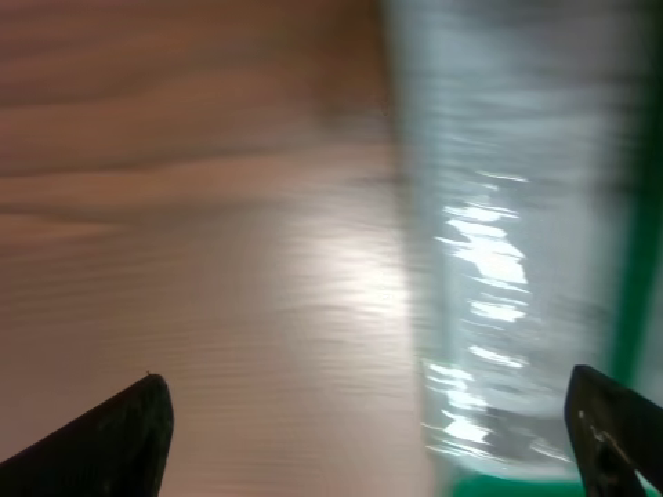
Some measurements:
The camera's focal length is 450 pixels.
> Pixel x=645, y=91 or pixel x=531, y=387, which one's closer?
pixel x=645, y=91
> how far between pixel x=263, y=475 and pixel x=630, y=395
(Unit: millimetres) Number only.
203
> If you stretched a string from pixel x=478, y=427 straight to pixel x=648, y=338, how long would it be in millimetres? Number only.
72
> From the camera, how far is pixel x=263, y=475 in millimetres? Number only.
233
> How far would I have to move to get from pixel x=645, y=91 to pixel x=531, y=387 in a straight line in millimetres? Number only.
107
> Distance of pixel x=648, y=338 from the lens in millimetres? Number only.
142
> Can you tell if pixel x=478, y=427 is more than 100 mm away from the camera? True or false?
True
> Checking: how far is pixel x=10, y=464 from my camera right now in millimetres? Number only.
63
